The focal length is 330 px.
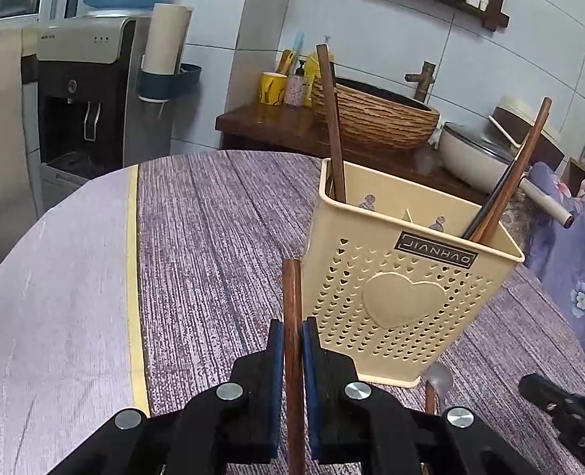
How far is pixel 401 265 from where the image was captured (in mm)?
187

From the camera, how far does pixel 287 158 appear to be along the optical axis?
2.056 ft

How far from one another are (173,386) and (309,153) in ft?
2.237

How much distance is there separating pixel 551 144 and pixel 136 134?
1.249 meters

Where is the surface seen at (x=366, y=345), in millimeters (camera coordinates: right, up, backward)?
(56, -80, -233)

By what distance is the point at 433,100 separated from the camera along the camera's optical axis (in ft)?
3.477

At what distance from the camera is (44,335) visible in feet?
0.687

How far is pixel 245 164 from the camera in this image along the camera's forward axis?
56.4cm

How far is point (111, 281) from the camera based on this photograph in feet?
0.921

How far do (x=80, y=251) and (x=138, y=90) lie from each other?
0.518 metres

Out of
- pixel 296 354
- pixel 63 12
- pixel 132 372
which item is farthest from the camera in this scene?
pixel 63 12

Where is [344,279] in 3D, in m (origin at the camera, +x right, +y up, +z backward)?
(0.032, -0.025, -0.198)

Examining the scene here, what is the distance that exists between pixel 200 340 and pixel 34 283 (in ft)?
0.589

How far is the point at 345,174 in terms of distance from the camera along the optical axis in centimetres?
22.8

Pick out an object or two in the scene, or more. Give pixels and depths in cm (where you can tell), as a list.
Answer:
- dark wooden chopstick (293, 398)
- cream utensil holder (399, 280): 19.3 cm

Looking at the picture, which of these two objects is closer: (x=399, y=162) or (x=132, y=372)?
(x=132, y=372)

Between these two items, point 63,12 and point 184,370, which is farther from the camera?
point 63,12

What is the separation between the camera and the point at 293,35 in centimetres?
104.9
